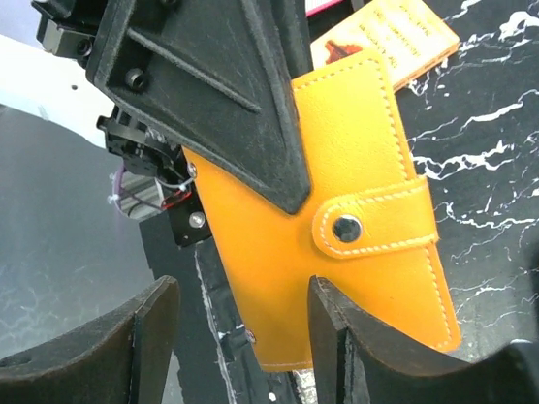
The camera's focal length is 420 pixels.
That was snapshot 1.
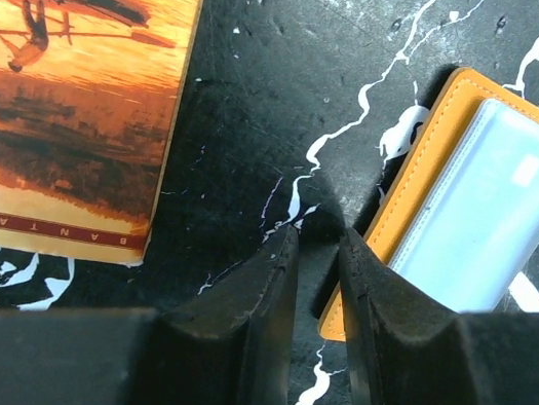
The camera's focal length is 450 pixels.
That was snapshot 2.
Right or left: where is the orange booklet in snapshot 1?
right

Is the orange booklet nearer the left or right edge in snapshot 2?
left

